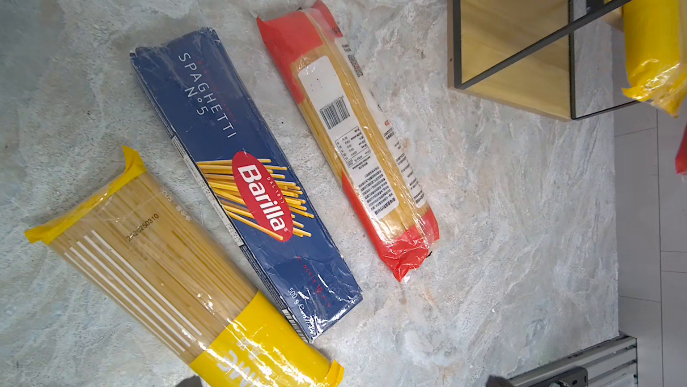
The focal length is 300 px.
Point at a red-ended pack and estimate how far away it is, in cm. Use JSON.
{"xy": [303, 38], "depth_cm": 29.8}
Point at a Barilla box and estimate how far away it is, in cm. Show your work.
Pixel: (190, 81)
Edges: (211, 202), (286, 159)
Apparent size = sqrt((286 - 211)**2 + (202 - 159)**2) = 86 px
Physical size ~ 7.5 cm
Distance from the camera = focal length * physical size / apparent size = 300 * 7.5 / 86 = 26.2 cm
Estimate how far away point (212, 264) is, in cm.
25.5
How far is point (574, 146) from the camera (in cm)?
59.4
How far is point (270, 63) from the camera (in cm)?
31.1
